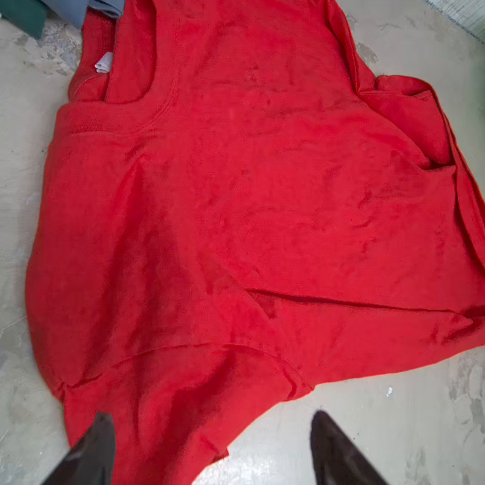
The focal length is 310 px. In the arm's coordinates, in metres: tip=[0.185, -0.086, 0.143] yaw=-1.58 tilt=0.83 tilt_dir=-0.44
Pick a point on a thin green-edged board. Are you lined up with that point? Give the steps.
Thin green-edged board: pixel (19, 9)
Where the gripper would land, going straight down: (136, 383)
Offset right in the image ≈ -0.096 m
Offset up in the image ≈ 0.233 m
Image right, in the arm's axes = (cos(yaw), sin(yaw)) = (cos(-1.58), sin(-1.58)) = (-0.009, -1.000)
Image up, in the arm's axes = (-sin(yaw), cos(yaw)) = (1.000, -0.009)
Move = offset right * image right + offset up * image up = -0.096 * (-0.009, -1.000) + 0.233 * (1.000, -0.009) = (0.234, 0.094) m
Target = tip + move = (0.185, -0.086) + (0.234, 0.094) = (0.419, 0.008) m
Length of the move = sqrt(0.234^2 + 0.094^2) = 0.252 m
Lined up (within 0.02 m)? 0.252 >= 0.02, so no
